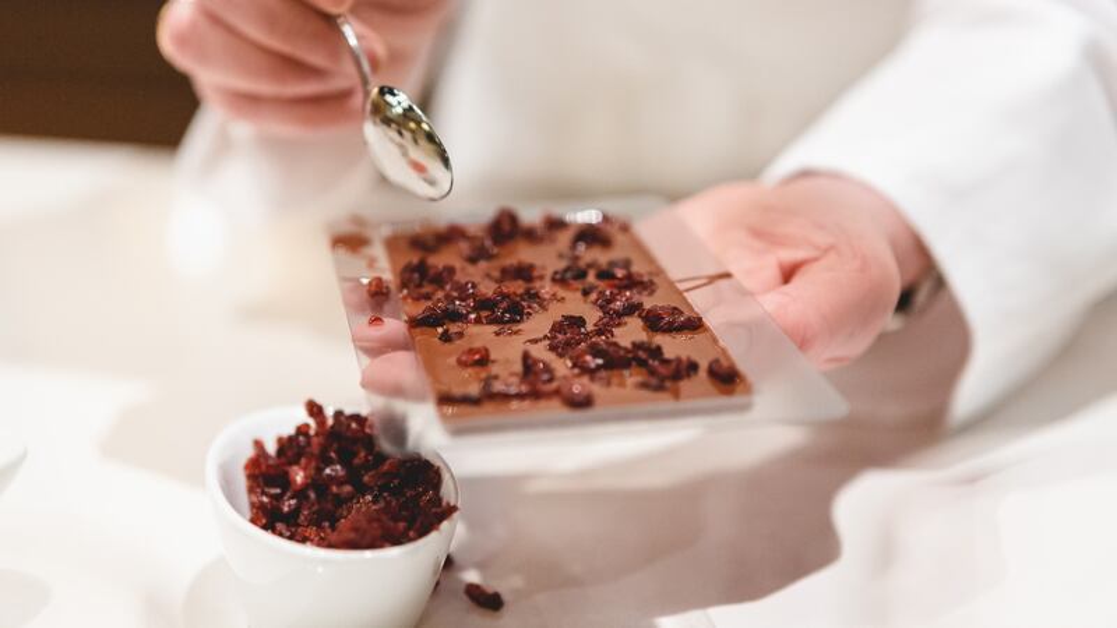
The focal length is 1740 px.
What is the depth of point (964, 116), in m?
0.66
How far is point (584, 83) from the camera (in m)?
0.75
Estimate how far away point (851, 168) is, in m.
0.65
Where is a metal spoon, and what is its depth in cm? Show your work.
Pixel: (398, 131)
Edge pixels: (334, 17), (437, 200)
Apparent size = √((437 - 334)² + (200 - 17)²) = 210 px
Actual size ≈ 7.1 cm
Distance = focal length × actual size / apparent size = 1740 × 7.1 / 210 = 58.8 cm
